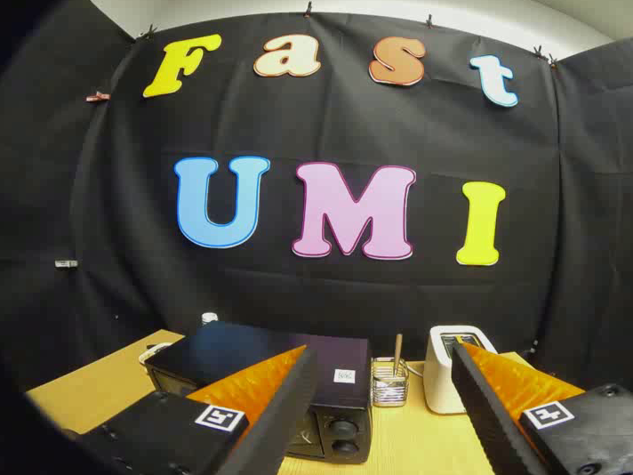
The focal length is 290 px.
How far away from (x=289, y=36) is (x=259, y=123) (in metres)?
0.434

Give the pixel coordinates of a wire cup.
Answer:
(388, 384)

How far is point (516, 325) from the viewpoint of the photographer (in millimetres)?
827

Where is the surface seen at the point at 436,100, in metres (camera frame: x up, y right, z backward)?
(0.531, 0.377, -0.818)

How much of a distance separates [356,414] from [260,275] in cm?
65.2

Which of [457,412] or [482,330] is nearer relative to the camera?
[457,412]

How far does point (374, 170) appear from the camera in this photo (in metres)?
0.845

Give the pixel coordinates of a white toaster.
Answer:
[445,378]

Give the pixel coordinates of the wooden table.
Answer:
(399, 455)

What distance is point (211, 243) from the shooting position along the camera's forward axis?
89.6 cm

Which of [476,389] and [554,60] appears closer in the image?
[476,389]

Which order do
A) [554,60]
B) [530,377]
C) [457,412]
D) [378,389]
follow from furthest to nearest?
[554,60], [378,389], [457,412], [530,377]

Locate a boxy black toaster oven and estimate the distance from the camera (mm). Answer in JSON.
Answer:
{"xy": [342, 398], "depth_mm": 302}

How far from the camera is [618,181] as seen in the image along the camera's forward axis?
546 mm

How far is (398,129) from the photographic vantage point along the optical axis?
833 mm

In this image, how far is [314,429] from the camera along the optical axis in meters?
0.293

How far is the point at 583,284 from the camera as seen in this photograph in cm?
68.7

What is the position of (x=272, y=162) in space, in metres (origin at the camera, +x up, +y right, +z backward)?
(0.260, -0.144, -0.869)

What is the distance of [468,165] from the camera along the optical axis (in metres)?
0.816

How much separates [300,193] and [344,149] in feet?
0.666

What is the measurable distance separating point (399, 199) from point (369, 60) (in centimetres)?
58.3
